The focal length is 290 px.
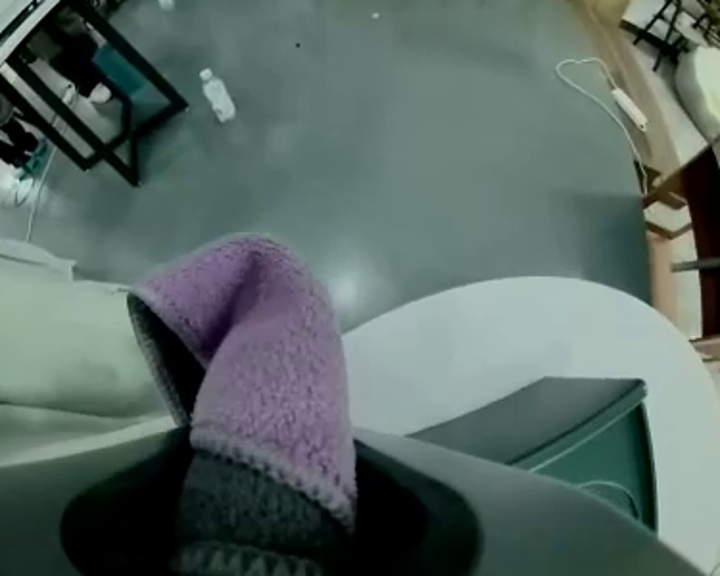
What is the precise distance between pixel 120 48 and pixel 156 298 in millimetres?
1349

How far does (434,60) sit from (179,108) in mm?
1199

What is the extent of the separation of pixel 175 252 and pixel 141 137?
2.431 feet

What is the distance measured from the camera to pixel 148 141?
3.394 ft

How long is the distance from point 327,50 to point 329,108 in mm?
422

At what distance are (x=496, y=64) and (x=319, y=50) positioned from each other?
81.9 cm

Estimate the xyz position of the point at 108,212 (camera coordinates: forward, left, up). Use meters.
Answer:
(0.932, 1.073, 0.344)

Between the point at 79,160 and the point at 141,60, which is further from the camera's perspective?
the point at 79,160

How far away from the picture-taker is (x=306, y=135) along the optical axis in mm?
1029

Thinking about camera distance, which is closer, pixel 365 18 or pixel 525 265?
pixel 525 265

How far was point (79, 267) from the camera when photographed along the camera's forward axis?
85.7cm

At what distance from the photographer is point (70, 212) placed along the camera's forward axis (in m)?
0.932

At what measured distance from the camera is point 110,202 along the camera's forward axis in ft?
3.094

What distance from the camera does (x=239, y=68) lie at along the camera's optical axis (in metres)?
1.155

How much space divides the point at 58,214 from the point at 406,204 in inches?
64.71

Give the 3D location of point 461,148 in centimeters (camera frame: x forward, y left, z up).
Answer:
(101.5, -38.4, 48.9)

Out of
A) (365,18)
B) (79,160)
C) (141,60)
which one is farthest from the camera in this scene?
(365,18)

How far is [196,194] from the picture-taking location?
3.132 feet

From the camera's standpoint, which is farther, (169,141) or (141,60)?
(169,141)

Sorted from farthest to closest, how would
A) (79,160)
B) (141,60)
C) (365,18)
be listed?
1. (365,18)
2. (79,160)
3. (141,60)

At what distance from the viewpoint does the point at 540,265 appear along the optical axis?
0.911 metres

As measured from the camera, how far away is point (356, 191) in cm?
96.6

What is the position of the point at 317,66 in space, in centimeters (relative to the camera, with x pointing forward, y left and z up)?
(113.8, 13.5, 101.4)
